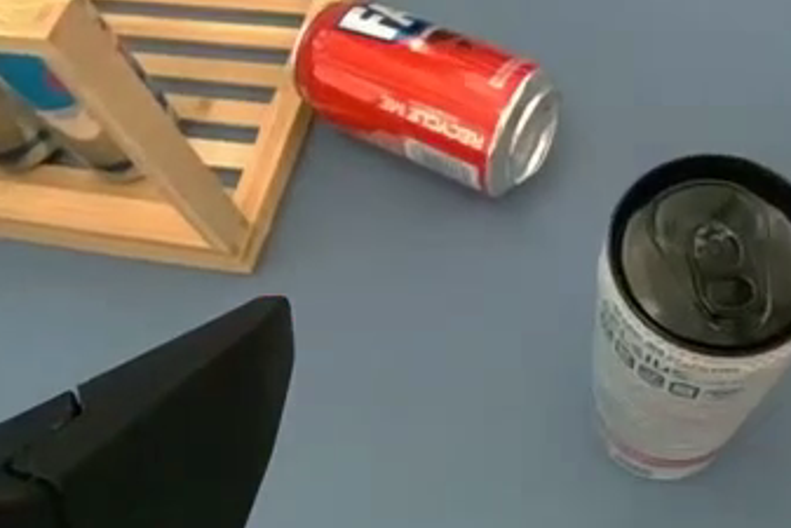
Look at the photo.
Query: Suppose a tracker confused the two and placed the red can at (430, 99) at the dark-topped can at (712, 313)'s location. In the image, is its error toward the right or left?
Result: right
Query: If a spotlight sweeping sideways lit the dark-topped can at (712, 313) first and then the red can at (430, 99), which way was it moving, right or left?
Result: left
Query: Judging sizes from this photo as if everything were the same distance away, would you underestimate or overestimate the size of the red can at (430, 99) relative to the dark-topped can at (712, 313)?
Result: underestimate
Query: Suppose a depth sensor's output is colored so far things are bright and near things are dark. Which of the red can at (430, 99) or the dark-topped can at (712, 313) shows up brighter?
Result: the red can
